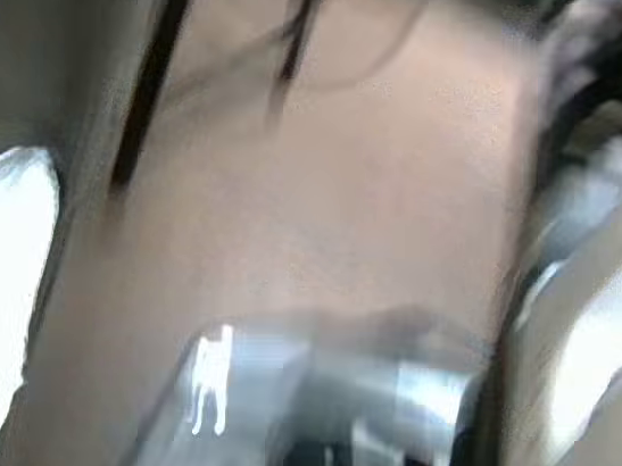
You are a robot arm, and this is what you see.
farther object (the spot at pixel (224,160) | the spot at pixel (105,440)) = spot at pixel (224,160)
the spot at pixel (185,163) depth (from camera) (cm) = 118
the spot at pixel (264,138) camera depth (cm) = 130
depth of the spot at pixel (264,242) (cm) = 115
the spot at pixel (164,313) range from camera (cm) = 100
the spot at pixel (299,277) depth value (cm) = 114
Euclidean the spot at pixel (164,313)–the spot at pixel (299,277) (cm) = 23
